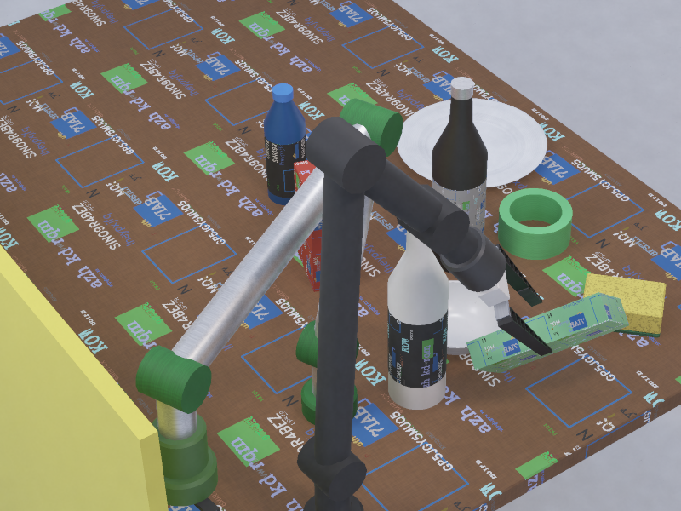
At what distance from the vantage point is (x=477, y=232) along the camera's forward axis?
1899 mm

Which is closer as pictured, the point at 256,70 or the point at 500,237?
the point at 500,237

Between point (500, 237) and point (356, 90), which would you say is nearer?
point (500, 237)

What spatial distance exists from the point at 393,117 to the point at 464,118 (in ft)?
0.907

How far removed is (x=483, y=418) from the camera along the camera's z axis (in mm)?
2142

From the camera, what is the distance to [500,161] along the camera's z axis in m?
2.550

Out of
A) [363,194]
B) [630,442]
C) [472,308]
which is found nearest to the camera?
[363,194]

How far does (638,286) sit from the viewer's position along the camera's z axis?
2.269 m

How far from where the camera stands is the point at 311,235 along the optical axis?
7.437 feet

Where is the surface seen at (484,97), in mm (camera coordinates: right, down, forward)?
(234, -256, 2687)

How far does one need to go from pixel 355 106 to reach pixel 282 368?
42.5cm

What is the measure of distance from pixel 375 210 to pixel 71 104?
1.866ft

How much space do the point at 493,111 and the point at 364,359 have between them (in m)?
0.590

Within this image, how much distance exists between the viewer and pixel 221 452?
6.910 ft

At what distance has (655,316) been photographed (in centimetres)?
222.5

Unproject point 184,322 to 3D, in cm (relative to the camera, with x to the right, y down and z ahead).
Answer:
(-21.6, 9.2, 229.3)

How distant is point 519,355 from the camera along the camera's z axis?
2.057 meters
